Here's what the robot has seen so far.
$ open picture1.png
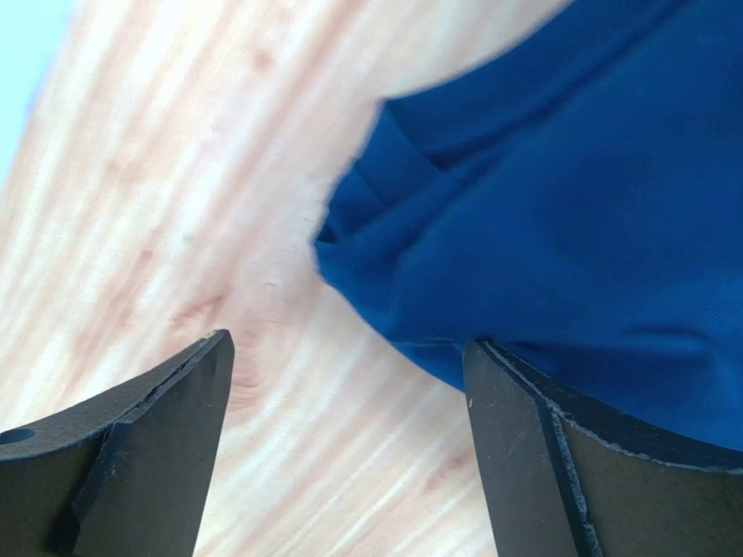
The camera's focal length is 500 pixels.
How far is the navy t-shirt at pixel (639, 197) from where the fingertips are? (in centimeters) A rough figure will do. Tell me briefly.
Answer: Estimated at 10 cm.
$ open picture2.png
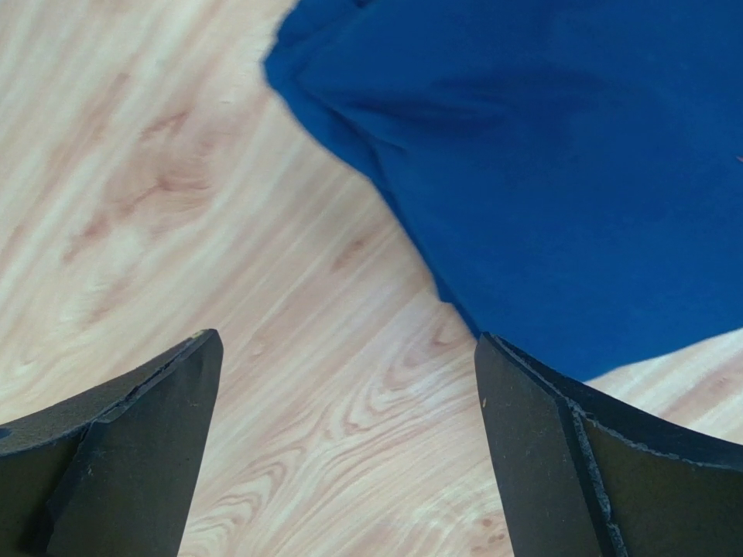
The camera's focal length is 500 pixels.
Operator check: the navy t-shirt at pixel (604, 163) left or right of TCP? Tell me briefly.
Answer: For the navy t-shirt at pixel (604, 163), it's right.
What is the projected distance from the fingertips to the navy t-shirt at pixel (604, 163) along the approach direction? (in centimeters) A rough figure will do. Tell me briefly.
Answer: 12 cm in the pointing direction.
